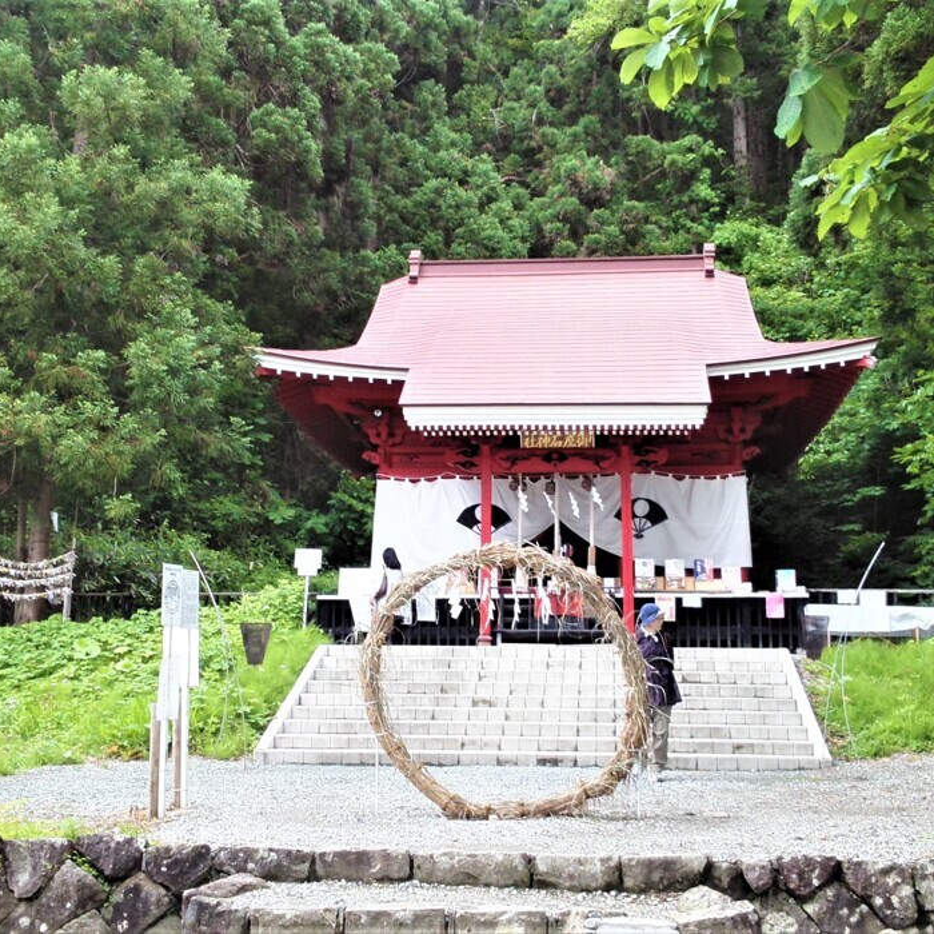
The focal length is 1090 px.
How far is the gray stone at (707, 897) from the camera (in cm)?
513.7
